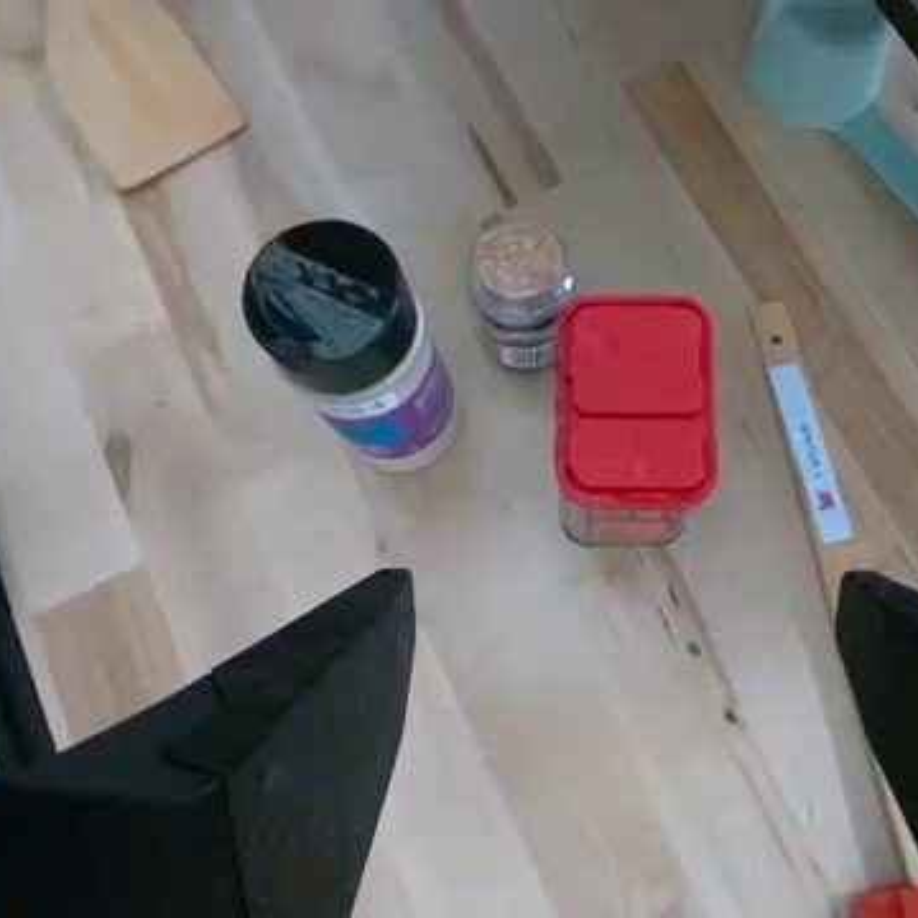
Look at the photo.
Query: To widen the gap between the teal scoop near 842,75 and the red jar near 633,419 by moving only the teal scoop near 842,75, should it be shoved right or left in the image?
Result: right
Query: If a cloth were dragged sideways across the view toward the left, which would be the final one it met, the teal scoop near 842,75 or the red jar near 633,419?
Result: the red jar
